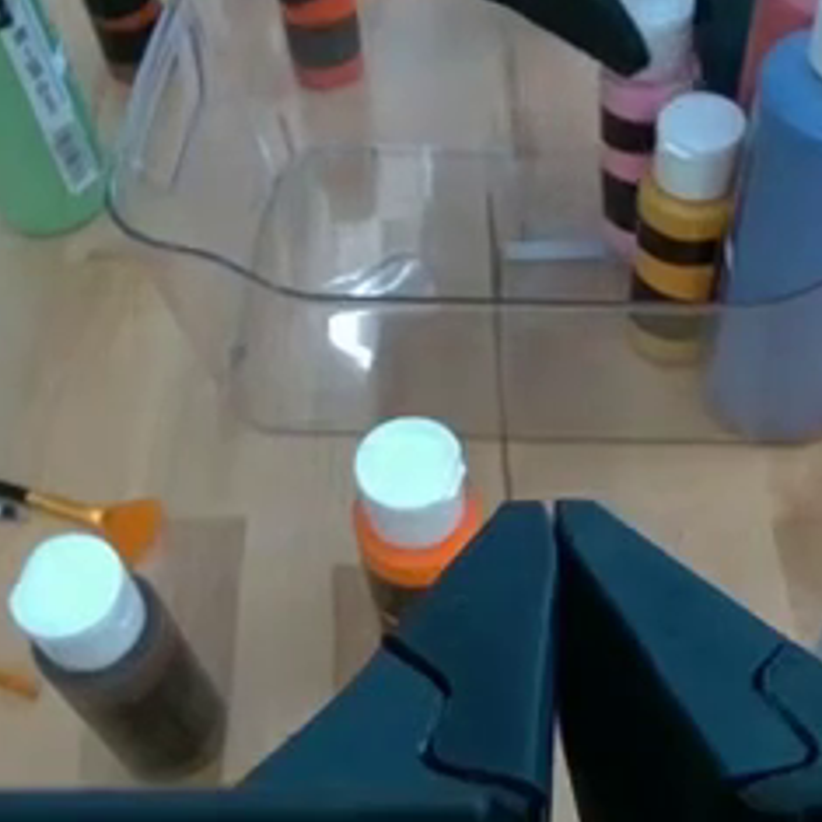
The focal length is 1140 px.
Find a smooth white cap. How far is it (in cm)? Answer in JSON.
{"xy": [411, 473], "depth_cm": 27.7}
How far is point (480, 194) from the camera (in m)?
0.474
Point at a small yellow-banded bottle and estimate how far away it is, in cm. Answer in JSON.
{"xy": [697, 124], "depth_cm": 34.0}
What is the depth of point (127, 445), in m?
0.407
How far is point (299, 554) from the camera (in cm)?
37.7
